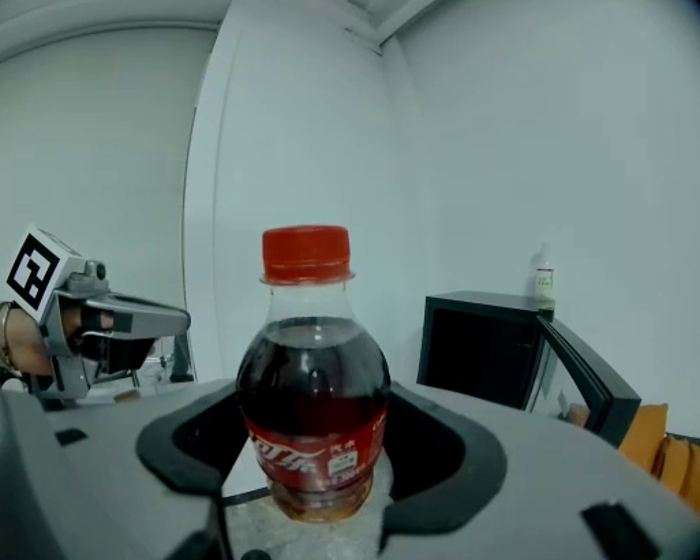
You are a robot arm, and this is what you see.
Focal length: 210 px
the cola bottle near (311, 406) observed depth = 5.5 centimeters
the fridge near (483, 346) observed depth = 59.0 centimeters
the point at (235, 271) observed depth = 63.4 centimeters
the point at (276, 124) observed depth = 68.8 centimeters
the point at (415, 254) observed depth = 108.1 centimeters
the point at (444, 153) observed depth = 94.3 centimeters
